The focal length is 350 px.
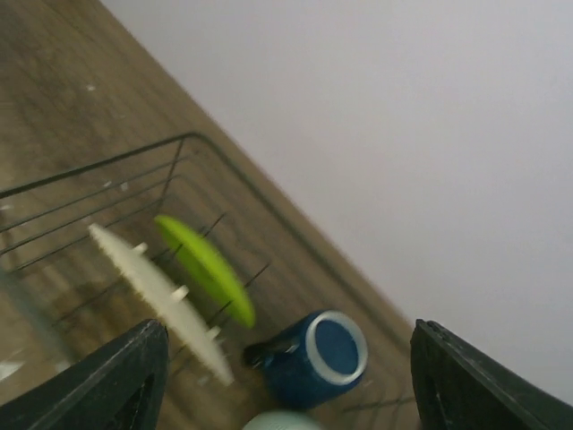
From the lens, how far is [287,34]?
19.85 inches

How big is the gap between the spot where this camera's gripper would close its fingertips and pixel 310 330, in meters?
0.269

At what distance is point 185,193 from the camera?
0.505 m

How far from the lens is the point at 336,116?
519mm

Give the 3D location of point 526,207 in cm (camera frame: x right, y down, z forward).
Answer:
(30.9, -1.0, 44.1)

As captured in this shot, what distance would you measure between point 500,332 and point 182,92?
0.666 meters

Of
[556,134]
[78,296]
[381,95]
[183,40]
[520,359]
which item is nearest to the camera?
[78,296]

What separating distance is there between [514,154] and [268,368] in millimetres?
388

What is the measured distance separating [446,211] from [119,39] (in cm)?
62.6

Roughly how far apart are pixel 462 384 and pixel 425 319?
581mm

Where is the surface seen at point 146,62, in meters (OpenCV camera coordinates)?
(-0.251, -0.277, 0.628)

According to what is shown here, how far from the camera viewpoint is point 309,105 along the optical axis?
53.4 cm

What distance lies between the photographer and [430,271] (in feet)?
1.803

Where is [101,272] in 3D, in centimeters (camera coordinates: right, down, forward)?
(-19.9, 6.3, 37.7)

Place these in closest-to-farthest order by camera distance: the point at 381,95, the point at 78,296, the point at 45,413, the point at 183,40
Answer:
the point at 45,413
the point at 78,296
the point at 381,95
the point at 183,40

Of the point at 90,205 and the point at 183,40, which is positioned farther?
the point at 183,40

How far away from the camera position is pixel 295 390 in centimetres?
36.1

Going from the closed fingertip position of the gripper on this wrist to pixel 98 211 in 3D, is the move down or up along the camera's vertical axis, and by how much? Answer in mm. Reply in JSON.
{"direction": "up", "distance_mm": 38}

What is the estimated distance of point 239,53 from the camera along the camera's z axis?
0.556 meters

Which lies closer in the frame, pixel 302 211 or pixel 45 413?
pixel 45 413

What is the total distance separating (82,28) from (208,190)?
364 mm

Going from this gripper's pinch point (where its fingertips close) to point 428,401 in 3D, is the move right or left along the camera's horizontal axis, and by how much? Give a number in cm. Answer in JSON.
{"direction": "right", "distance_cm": 3.4}

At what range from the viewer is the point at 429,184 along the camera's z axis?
0.492 m

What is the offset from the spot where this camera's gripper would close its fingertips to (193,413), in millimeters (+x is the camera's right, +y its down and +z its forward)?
(-93, 164, 252)

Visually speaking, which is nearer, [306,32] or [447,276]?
[306,32]

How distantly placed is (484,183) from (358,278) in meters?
0.251

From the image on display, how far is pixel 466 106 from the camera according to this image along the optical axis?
428mm
